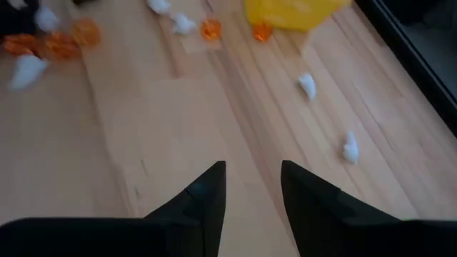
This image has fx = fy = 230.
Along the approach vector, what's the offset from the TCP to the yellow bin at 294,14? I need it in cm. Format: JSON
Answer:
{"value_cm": 19.9}
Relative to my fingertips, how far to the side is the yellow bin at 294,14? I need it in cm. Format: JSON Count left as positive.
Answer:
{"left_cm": -6.2}
